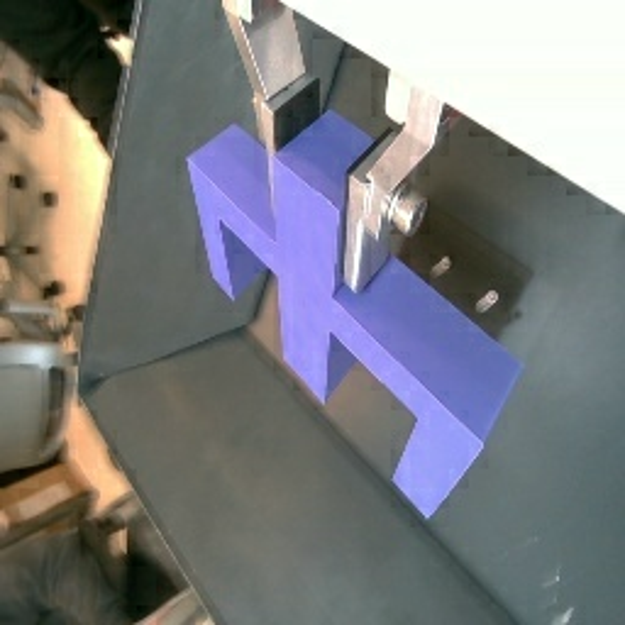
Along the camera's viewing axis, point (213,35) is 397 millimetres out.
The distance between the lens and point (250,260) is 218 millimetres.
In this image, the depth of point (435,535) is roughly 420 millimetres.
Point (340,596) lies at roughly 399 millimetres from the camera.
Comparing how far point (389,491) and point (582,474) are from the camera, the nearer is point (582,474).
